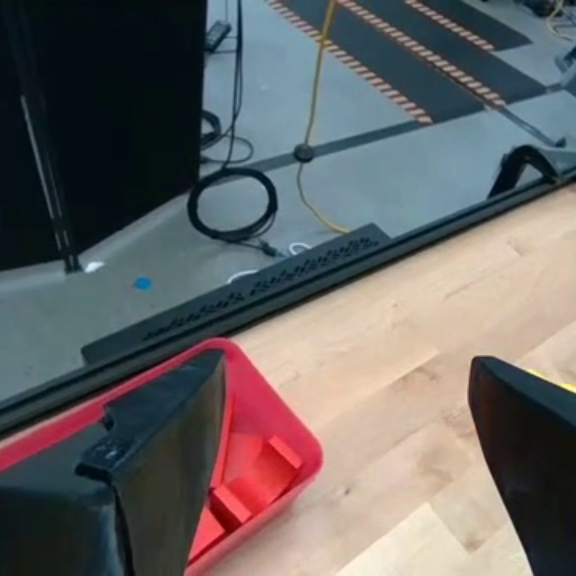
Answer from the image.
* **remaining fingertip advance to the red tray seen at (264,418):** 0.223 metres
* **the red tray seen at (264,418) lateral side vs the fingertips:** Left
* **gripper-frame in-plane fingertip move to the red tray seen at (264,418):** Left by 0.041 metres, down by 0.156 metres
